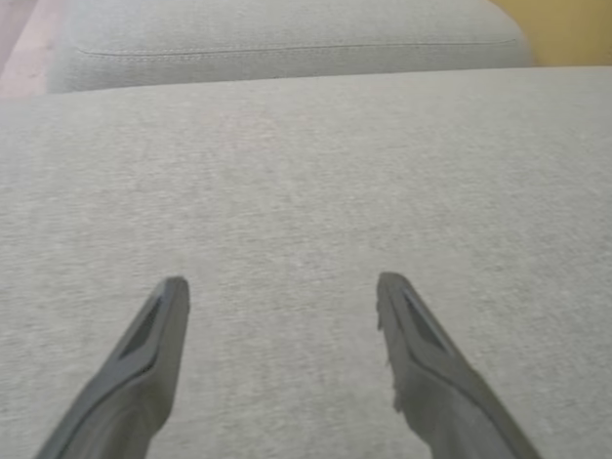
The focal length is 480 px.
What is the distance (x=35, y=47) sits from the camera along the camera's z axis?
1281 mm

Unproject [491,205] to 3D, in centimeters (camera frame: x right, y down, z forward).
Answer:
(8.1, -1.0, 21.4)

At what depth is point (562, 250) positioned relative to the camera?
194 mm

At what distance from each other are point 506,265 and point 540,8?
0.568 m

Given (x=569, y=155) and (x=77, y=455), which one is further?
(x=569, y=155)

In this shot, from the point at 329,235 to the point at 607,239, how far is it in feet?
0.379

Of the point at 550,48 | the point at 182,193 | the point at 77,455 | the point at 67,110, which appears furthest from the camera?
the point at 550,48

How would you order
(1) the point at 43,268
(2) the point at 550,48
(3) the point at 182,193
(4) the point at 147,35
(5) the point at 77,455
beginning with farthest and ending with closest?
1. (2) the point at 550,48
2. (4) the point at 147,35
3. (3) the point at 182,193
4. (1) the point at 43,268
5. (5) the point at 77,455

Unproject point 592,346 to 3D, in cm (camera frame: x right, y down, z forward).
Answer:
(9.5, 3.9, 16.0)

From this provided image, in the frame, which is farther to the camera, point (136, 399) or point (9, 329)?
point (9, 329)

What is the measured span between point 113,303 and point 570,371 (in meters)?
0.151

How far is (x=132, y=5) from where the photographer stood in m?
0.492

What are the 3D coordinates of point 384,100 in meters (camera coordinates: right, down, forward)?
(0.048, -0.081, 0.304)

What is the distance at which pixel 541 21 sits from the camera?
2.033 ft

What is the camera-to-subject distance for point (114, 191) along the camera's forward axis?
0.207m

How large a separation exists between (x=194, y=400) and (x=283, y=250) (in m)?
0.068

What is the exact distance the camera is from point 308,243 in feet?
0.617

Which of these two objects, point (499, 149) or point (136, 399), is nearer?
point (136, 399)

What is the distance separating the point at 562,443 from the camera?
0.135 metres

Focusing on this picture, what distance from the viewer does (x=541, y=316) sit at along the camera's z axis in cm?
16.8

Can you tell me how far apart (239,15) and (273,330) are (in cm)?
42.6

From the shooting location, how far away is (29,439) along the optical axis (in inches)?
4.88
